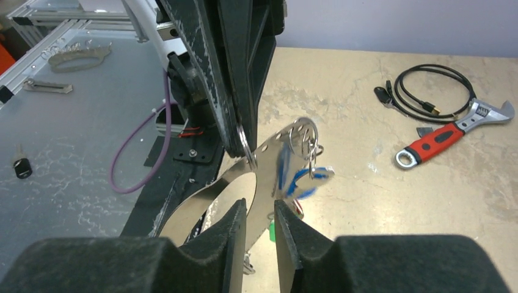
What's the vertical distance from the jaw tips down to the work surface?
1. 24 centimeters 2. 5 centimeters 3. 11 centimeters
1.
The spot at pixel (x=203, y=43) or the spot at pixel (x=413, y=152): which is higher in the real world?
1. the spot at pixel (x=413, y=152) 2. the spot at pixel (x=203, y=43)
2.
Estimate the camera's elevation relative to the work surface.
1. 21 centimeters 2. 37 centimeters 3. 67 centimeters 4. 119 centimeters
2.
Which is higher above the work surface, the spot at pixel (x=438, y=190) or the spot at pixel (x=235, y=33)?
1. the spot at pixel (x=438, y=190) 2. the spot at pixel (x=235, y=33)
2.
